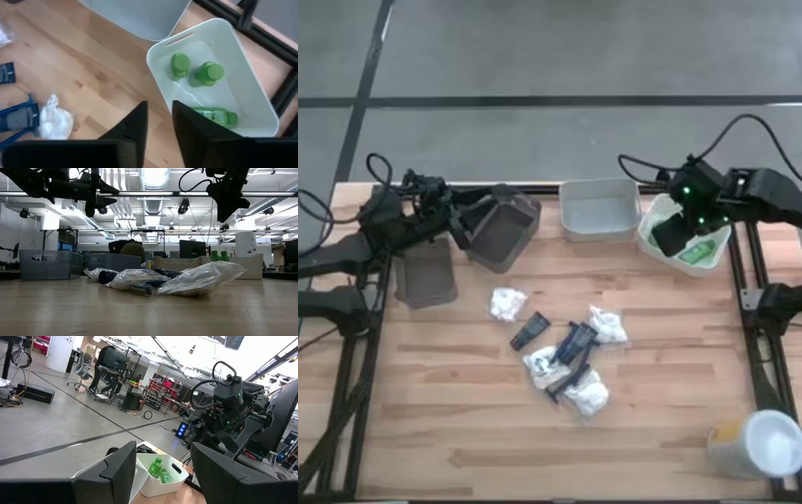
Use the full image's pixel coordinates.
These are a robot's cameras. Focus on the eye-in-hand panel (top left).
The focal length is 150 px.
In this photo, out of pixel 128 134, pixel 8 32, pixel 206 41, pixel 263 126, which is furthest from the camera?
pixel 8 32

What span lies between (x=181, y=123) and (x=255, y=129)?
230mm

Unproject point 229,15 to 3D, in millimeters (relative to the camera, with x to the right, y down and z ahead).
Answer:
(160, -131, 294)

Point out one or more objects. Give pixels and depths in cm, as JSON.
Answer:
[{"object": "white tray", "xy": [260, 105], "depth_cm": 23.7}]

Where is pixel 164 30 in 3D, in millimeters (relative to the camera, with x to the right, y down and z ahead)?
(34, -108, 310)

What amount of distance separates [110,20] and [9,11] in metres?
0.225

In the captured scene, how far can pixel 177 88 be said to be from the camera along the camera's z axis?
0.304 meters

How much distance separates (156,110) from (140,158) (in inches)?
9.22

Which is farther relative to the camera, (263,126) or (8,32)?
(8,32)

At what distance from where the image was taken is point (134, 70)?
31.2cm

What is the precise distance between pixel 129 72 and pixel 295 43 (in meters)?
0.337

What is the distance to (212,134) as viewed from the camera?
0.061m

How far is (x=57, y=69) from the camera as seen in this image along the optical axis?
318 mm

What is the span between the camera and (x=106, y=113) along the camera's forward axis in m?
0.308

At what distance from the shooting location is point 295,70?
0.289 metres

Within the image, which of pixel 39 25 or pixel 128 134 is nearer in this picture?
pixel 128 134

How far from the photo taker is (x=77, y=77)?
315 mm

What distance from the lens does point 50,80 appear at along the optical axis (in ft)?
1.040
